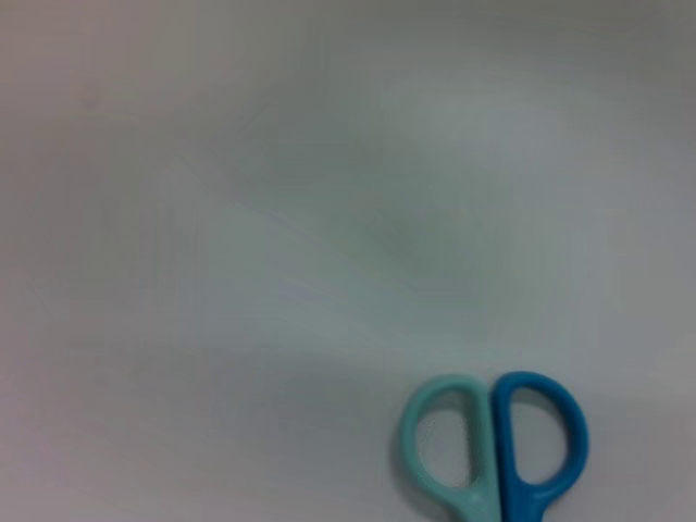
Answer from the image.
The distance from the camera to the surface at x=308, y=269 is 7.7 in.
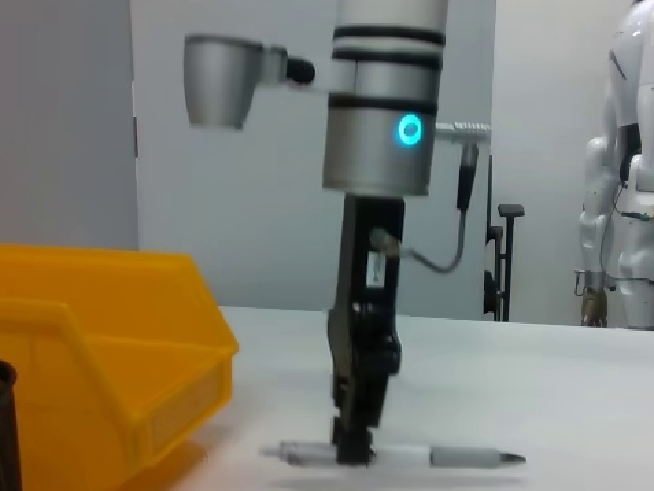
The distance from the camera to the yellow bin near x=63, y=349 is 17.0 in.
